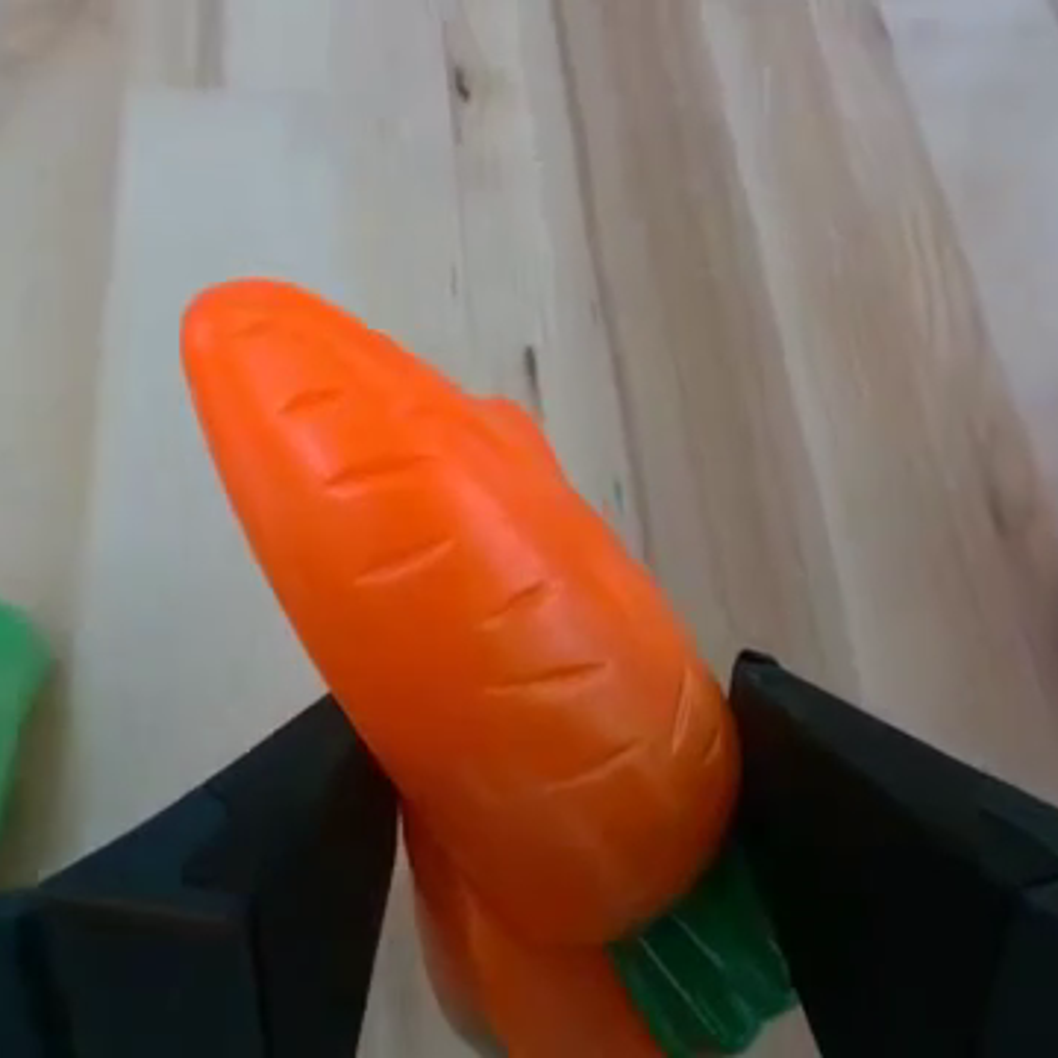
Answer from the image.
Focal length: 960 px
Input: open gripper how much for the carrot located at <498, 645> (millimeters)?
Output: About 28mm
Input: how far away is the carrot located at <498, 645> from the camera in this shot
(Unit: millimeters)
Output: About 80mm
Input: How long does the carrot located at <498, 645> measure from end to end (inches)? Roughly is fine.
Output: About 3in
